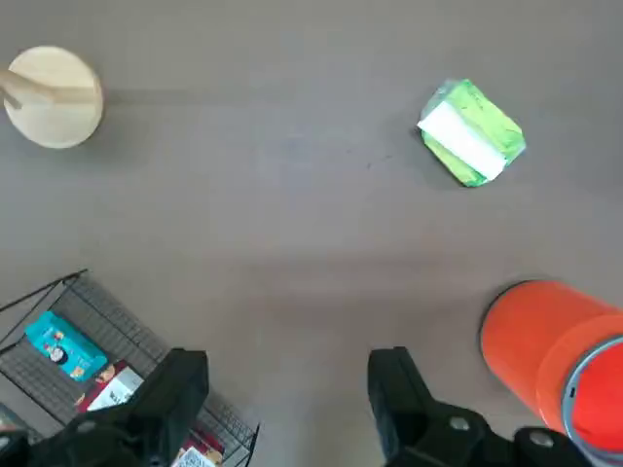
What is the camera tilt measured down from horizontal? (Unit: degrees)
About 83 deg
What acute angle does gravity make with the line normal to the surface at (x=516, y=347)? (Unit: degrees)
About 90 deg
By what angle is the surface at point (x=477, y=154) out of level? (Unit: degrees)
About 21 deg
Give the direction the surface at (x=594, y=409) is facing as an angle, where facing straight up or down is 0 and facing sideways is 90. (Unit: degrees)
About 83 deg
